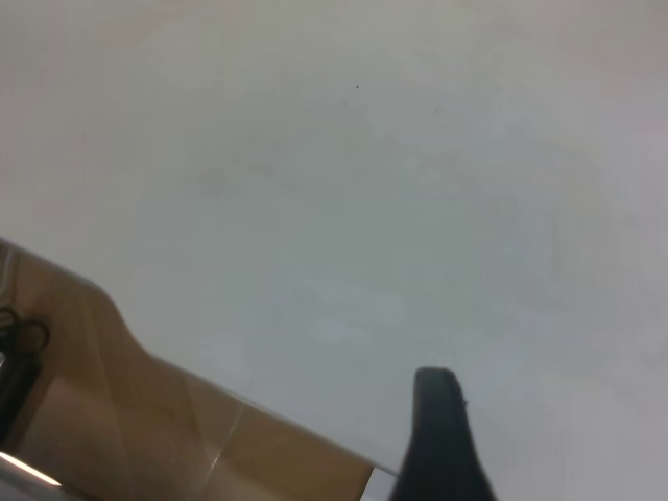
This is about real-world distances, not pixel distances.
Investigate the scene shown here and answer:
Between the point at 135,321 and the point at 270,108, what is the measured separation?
18.9 centimetres

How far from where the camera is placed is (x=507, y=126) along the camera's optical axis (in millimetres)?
491

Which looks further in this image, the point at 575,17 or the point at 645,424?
the point at 575,17

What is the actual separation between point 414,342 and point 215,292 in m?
0.138

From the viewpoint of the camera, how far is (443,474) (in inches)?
3.51

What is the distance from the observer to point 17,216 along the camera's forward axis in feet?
1.432

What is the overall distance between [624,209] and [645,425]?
155 millimetres

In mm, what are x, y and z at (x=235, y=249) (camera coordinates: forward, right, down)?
(439, -64, -4)

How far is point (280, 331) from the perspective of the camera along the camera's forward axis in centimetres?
42.0

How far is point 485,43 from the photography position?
519 mm

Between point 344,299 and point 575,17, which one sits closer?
point 344,299

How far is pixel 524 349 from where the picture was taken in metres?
0.428

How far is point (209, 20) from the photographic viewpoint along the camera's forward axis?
51.0 centimetres

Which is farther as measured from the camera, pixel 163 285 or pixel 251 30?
pixel 251 30

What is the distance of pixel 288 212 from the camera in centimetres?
45.3

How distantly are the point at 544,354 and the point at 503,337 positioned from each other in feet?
0.094

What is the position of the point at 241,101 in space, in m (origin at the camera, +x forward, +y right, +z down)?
(0.484, -0.066, -0.117)

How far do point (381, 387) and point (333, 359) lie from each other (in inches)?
1.41

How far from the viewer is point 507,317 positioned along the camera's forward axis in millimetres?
435

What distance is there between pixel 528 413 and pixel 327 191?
8.02 inches

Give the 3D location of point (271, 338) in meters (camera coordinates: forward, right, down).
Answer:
(0.418, -0.037, 0.055)
